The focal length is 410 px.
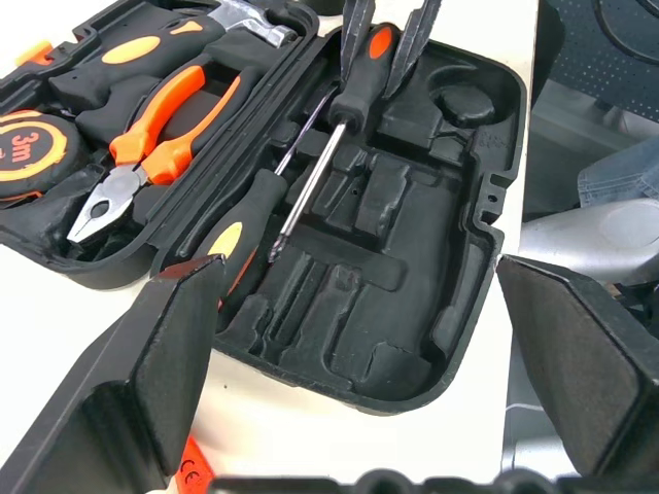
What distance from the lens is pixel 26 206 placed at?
195 mm

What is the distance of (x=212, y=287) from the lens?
0.313 feet

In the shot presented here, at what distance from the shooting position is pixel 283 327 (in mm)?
175

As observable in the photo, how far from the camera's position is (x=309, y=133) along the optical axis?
0.23 meters

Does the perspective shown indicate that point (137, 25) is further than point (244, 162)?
Yes

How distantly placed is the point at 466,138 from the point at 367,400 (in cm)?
17.2

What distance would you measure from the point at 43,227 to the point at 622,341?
0.22 metres

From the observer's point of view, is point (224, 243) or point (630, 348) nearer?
point (630, 348)

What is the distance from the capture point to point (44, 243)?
0.18 m

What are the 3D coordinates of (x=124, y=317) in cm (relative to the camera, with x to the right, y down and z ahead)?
(-3.5, 1.2, 6.9)

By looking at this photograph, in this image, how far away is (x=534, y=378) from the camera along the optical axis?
0.09m

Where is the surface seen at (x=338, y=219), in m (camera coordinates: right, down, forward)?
(0.005, -0.014, 0.213)

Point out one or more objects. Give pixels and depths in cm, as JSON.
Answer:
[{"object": "hammer", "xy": [241, 15], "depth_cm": 29.3}]

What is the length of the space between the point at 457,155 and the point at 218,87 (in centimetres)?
15.8

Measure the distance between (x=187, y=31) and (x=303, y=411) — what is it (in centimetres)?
25.1

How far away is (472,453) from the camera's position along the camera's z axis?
168 mm

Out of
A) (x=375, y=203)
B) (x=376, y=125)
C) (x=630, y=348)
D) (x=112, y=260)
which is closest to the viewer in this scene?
(x=630, y=348)

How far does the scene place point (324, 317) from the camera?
6.88 inches
